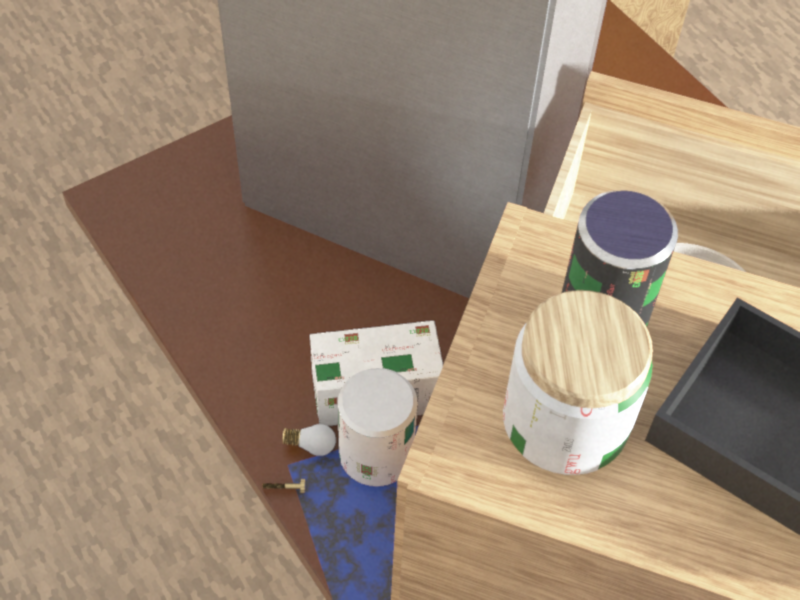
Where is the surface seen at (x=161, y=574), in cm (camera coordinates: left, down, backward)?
(41.3, 47.6, -212.0)

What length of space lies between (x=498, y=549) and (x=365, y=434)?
0.285 m

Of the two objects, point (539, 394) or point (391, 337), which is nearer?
point (539, 394)

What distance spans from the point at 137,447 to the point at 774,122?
1.509 metres

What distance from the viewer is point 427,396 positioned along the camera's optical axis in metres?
1.224

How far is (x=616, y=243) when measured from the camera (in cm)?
80.1

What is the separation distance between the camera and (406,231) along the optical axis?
1.297m

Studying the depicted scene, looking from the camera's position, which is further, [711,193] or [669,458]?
[711,193]

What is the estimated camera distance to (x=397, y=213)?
1.279 m

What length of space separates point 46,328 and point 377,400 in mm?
1430

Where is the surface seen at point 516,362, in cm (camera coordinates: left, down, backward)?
(-7.5, 4.0, -79.0)

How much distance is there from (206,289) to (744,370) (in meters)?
0.646

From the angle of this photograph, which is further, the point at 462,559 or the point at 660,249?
the point at 462,559

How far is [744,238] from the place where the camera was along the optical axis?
1.158 m

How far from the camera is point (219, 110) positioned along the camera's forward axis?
107.73 inches

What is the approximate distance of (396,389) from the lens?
1144 millimetres

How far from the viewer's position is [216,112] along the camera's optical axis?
2.733m
